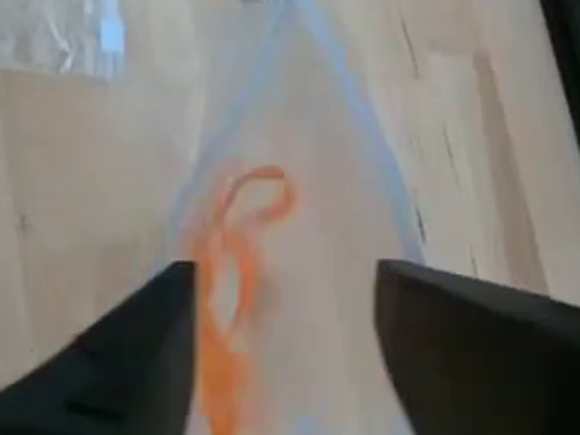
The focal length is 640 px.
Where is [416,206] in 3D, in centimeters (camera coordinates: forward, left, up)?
(32.2, -6.1, 0.6)

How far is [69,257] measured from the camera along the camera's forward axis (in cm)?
23.8

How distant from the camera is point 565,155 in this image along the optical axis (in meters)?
0.380

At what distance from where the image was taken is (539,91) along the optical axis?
14.87 inches

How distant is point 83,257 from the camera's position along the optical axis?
0.240 meters

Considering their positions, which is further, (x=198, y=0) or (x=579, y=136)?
(x=579, y=136)

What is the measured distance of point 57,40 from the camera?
0.807 feet

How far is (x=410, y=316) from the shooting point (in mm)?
95

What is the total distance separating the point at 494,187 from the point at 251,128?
144 millimetres

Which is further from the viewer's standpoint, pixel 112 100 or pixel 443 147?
pixel 443 147

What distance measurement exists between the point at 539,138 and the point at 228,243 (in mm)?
203

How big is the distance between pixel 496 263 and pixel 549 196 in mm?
58

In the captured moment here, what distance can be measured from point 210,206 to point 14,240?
0.081 meters

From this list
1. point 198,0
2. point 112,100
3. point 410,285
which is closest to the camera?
point 410,285

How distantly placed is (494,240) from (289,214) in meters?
0.122

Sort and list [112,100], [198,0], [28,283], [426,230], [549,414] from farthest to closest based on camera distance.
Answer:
[426,230]
[198,0]
[112,100]
[28,283]
[549,414]

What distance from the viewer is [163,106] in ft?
0.868

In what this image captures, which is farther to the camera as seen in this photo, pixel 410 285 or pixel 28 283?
pixel 28 283

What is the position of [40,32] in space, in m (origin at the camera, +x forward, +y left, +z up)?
(0.243, 0.101, 0.075)

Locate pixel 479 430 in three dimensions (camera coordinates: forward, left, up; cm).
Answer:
(7.9, -2.2, -2.5)

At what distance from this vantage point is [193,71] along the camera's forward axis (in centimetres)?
27.3

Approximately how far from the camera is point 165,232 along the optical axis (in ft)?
0.845

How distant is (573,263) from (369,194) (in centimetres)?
13.8
